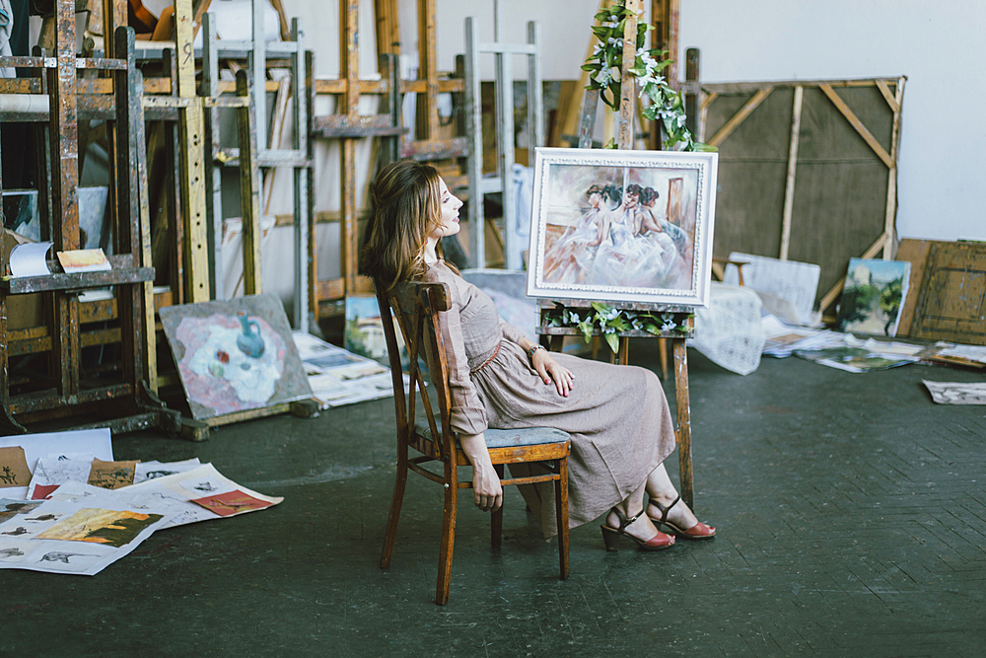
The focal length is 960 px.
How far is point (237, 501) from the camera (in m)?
3.479
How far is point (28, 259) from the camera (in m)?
3.871
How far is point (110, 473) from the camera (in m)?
3.648
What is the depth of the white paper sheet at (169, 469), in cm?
380.4
